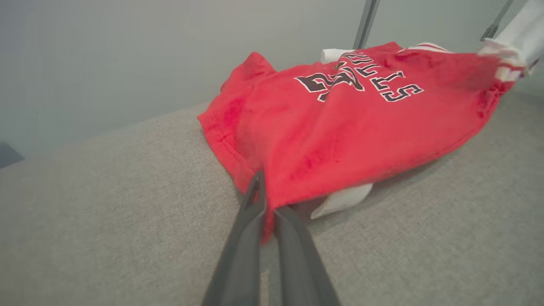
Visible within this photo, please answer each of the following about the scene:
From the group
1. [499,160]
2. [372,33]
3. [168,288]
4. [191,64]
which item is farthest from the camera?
[372,33]

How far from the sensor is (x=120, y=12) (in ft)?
1.080

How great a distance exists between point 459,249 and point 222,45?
0.485 meters

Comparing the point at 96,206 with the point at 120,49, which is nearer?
the point at 96,206

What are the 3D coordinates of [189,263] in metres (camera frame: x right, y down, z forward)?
(-0.051, 0.074, 0.133)

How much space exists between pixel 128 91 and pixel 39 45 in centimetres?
14.4

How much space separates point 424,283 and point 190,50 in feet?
1.589

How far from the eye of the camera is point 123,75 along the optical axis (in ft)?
1.292

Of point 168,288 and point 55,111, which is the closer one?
point 168,288

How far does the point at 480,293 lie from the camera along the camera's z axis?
0.118 metres

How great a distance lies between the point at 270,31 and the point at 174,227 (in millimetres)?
473

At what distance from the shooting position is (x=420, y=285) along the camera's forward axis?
12.2 cm

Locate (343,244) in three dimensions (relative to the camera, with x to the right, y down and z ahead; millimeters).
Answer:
(49, 65, 139)

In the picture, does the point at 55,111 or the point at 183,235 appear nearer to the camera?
the point at 183,235

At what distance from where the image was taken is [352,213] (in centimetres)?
15.3

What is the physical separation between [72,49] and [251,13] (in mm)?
327

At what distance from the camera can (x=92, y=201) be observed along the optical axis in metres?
0.168

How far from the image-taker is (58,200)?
16.9 cm

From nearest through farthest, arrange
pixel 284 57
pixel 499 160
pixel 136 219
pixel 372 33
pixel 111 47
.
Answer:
pixel 136 219 < pixel 499 160 < pixel 111 47 < pixel 284 57 < pixel 372 33

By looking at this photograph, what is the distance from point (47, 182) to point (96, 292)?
0.428 ft

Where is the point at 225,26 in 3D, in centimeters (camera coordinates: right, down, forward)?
(-9.2, -24.9, 42.7)

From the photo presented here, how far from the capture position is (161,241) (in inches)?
5.65

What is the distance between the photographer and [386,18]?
2.130 ft
